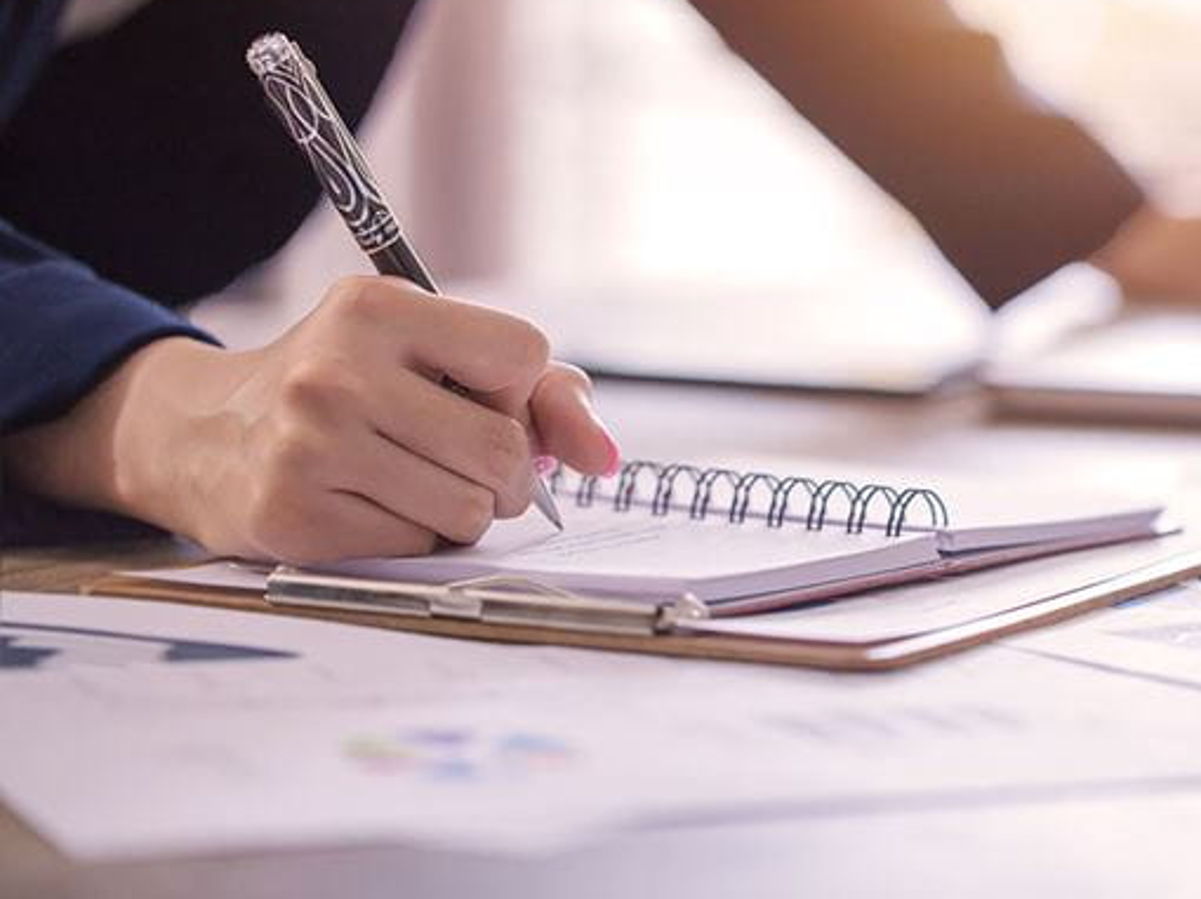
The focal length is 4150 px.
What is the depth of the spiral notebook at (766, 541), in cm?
119.0
